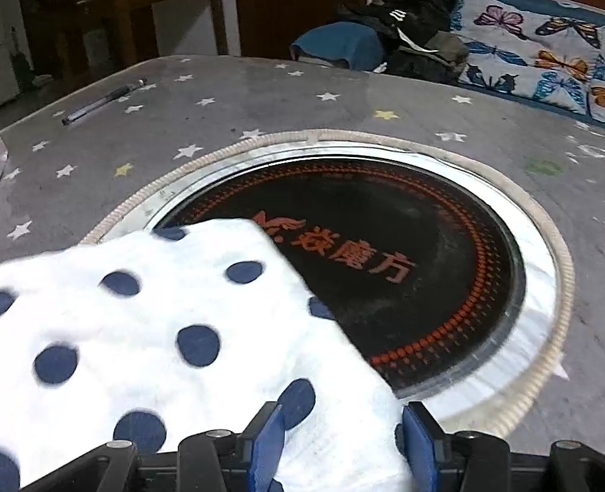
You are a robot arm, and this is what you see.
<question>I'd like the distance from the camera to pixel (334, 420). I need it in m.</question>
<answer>0.137 metres</answer>
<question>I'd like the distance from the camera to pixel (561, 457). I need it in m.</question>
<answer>0.070 metres</answer>
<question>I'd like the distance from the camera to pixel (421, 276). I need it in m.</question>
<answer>0.246 metres</answer>
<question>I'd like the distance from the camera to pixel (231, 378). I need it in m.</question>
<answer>0.153 metres</answer>
